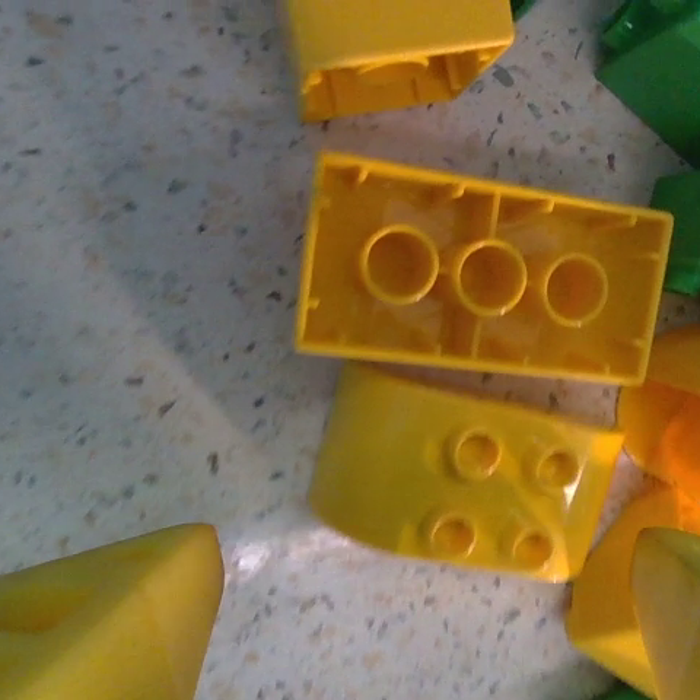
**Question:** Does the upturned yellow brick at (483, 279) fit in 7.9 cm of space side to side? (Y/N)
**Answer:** Y

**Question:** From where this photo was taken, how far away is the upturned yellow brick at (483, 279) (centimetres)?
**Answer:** 10.1 cm

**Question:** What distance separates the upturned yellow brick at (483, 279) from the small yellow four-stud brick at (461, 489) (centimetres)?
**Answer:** 3.8 cm

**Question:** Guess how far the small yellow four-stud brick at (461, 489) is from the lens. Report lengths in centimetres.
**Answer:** 10.4 cm

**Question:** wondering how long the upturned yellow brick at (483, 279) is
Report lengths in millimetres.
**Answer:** 63 mm

